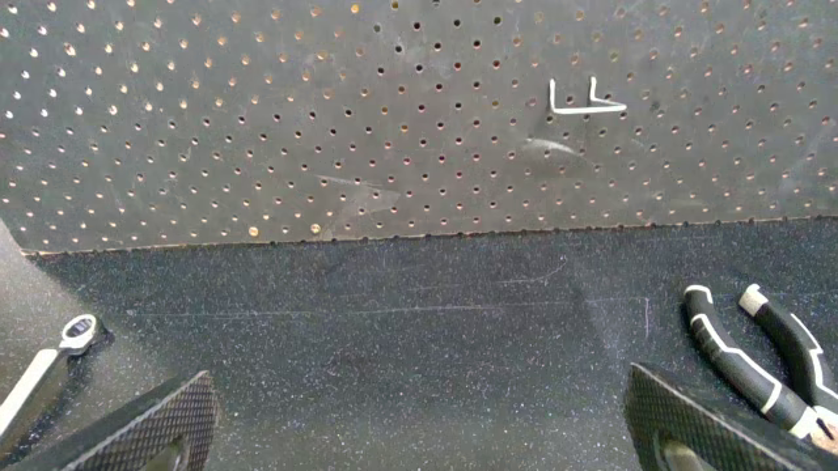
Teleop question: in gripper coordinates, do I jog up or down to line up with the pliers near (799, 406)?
You'd move down.
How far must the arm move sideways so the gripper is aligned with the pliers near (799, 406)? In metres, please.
Probably 0.18 metres right.
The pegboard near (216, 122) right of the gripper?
no
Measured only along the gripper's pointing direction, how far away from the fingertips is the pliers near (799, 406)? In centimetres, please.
Close to 9 centimetres.
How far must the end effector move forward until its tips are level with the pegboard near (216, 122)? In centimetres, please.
23 centimetres forward.
